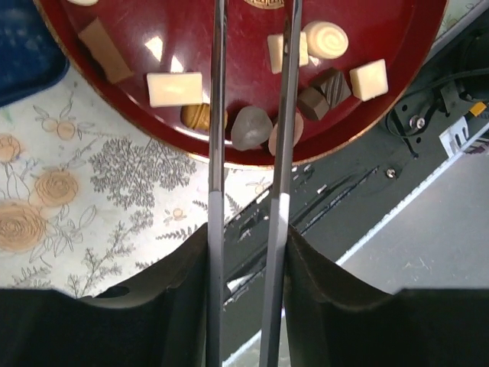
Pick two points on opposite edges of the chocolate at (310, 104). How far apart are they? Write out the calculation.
True size ≈ 2.1 cm
Edges: (303, 114), (321, 93)
Size in the image = sqrt((321 - 303)^2 + (114 - 93)^2) = 28 px
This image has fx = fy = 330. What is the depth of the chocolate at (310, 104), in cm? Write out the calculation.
Depth = focal length * true size / size in the image = 330 * 2.1 / 28 = 24.8 cm
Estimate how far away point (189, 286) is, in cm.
9.0
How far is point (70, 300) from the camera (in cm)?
3.9
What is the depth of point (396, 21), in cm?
28.0
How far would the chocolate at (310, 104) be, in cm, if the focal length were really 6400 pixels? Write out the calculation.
Depth = focal length * true size / size in the image = 6400 * 2.1 / 28 = 480.0 cm
